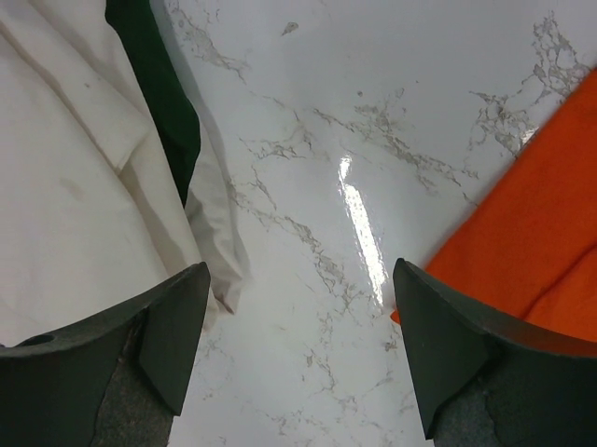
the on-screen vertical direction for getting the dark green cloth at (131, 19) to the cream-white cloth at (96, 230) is down
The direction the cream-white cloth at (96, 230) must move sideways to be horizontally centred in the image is right.
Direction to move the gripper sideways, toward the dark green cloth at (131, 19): left.
